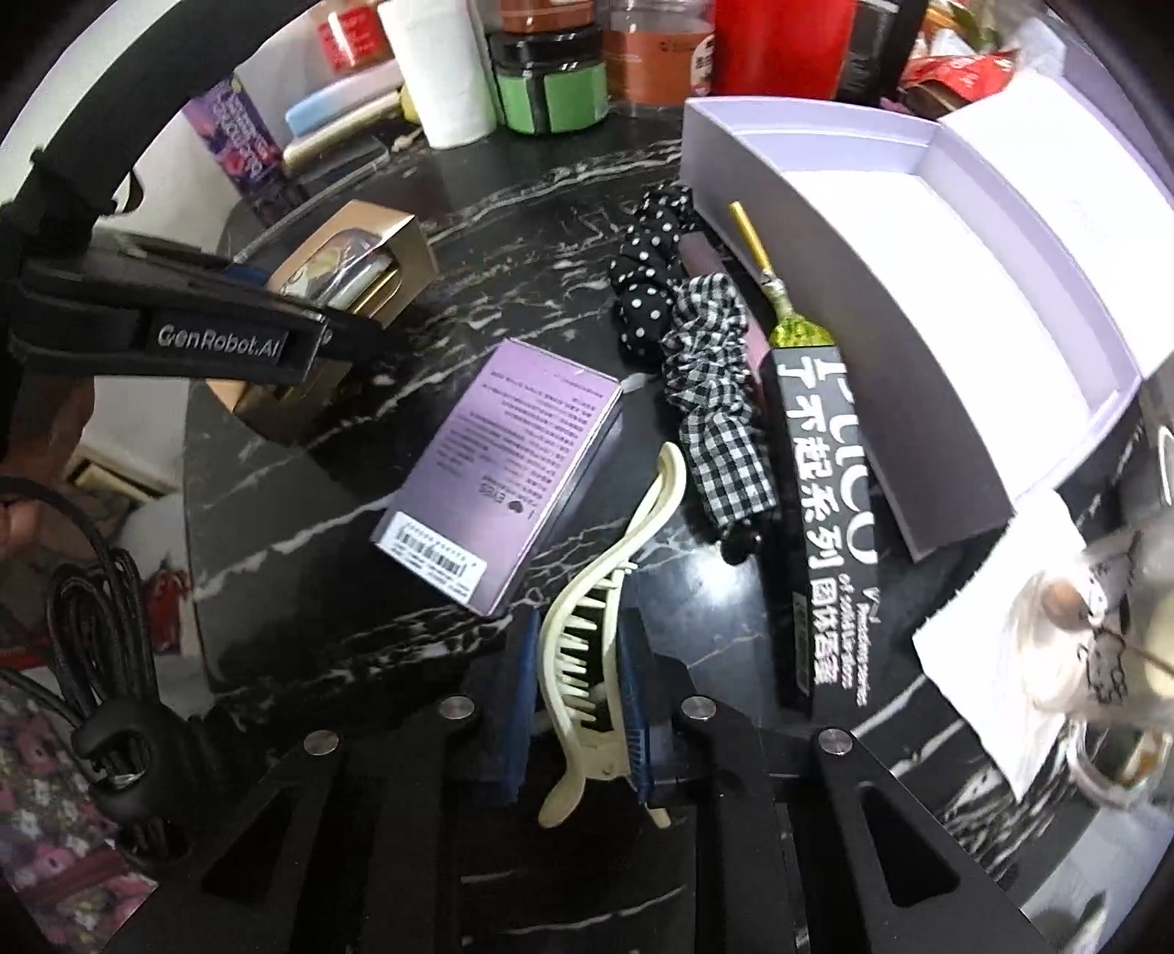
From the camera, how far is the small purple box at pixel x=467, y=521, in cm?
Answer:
Roughly 14.2 cm.
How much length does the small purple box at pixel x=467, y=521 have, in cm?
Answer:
8.9 cm.
